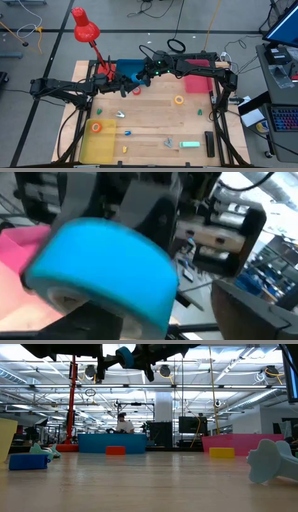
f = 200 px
- What move do the gripper fingers need, in their own frame, to reach the roll at (102, 280) in centimetres? Roughly is fine. Answer in a sentence.
- Reaching the roll at (102, 280) means the fingers travel 3 cm left, 2 cm up and 3 cm back.
